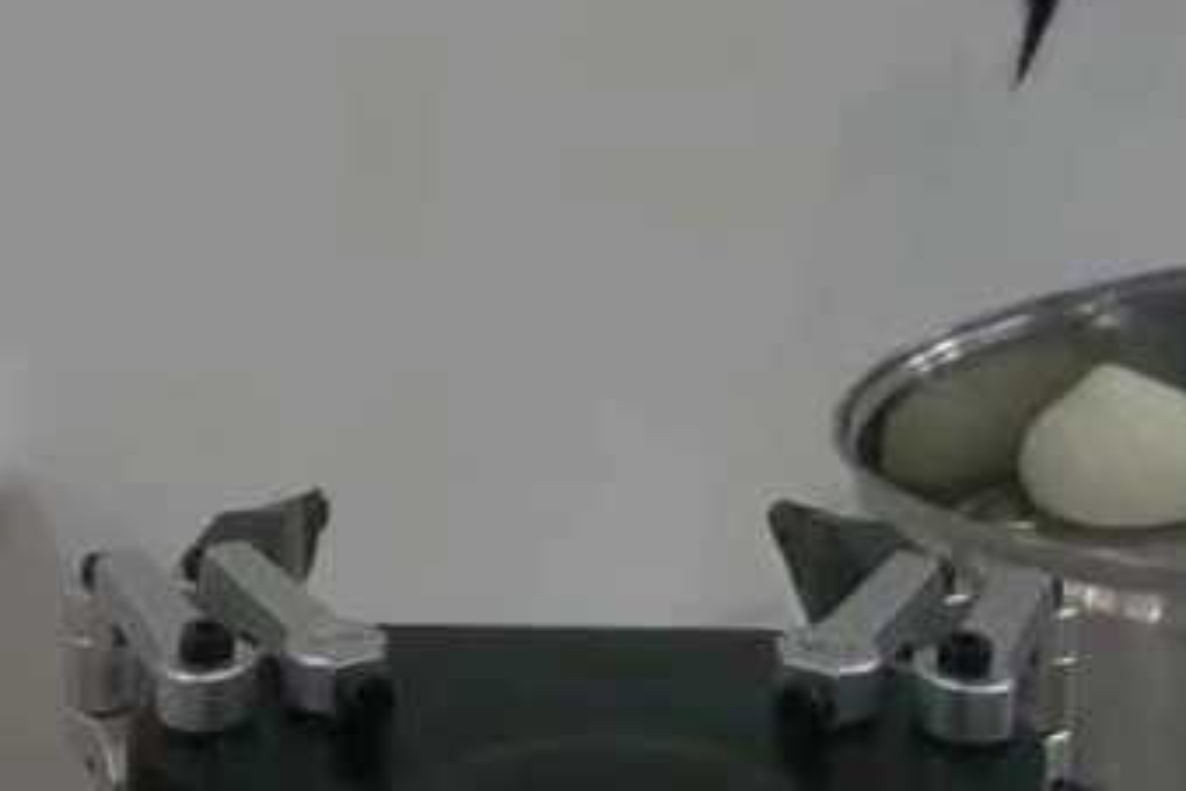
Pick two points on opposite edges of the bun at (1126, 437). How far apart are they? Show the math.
Actual size ~ 6.3 cm
Endpoints: (1126, 369), (1126, 526)
Apparent size = 526 - 369 = 157 px
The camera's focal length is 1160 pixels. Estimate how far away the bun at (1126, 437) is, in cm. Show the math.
Depth = focal length * actual size / apparent size = 1160 * 6.3 / 157 = 46.5 cm
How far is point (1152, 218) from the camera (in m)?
0.70
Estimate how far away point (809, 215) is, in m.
0.70
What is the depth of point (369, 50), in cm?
69.4
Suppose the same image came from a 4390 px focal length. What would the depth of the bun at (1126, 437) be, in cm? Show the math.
Depth = focal length * actual size / apparent size = 4390 * 6.3 / 157 = 176.2 cm
